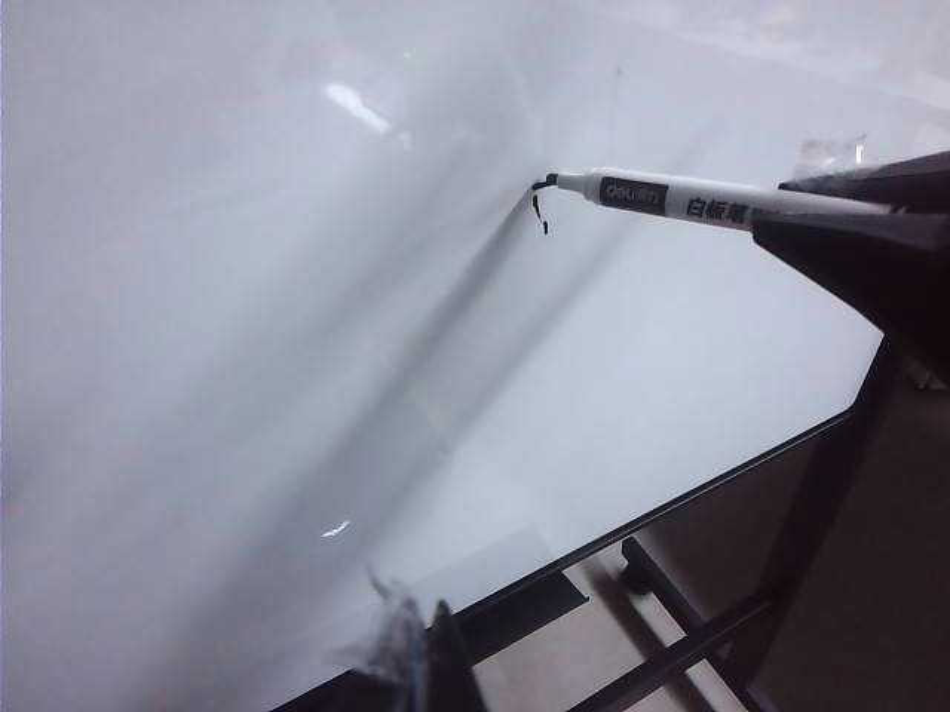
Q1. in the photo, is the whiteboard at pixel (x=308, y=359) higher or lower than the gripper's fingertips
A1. higher

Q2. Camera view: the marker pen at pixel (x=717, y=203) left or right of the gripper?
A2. right

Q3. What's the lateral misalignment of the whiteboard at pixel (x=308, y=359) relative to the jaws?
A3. 6.9 centimeters left

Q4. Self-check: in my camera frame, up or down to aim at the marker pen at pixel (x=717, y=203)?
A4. up

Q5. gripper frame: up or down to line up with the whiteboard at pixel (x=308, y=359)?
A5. down

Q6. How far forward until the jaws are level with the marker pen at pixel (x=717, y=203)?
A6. 16.6 centimeters

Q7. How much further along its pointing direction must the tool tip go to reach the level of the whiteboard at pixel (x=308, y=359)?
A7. 18.4 centimeters

